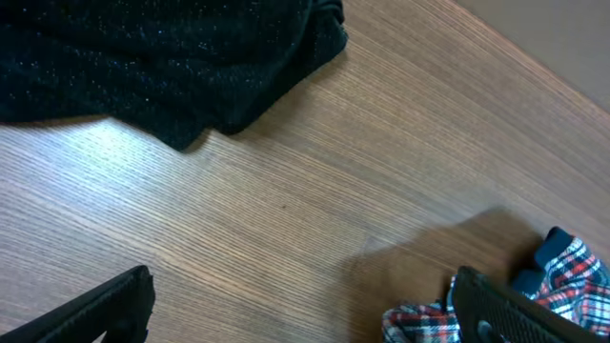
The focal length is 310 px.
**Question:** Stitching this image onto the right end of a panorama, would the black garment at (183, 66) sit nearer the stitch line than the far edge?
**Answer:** yes

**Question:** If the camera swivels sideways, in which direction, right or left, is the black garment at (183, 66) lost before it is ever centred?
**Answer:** right

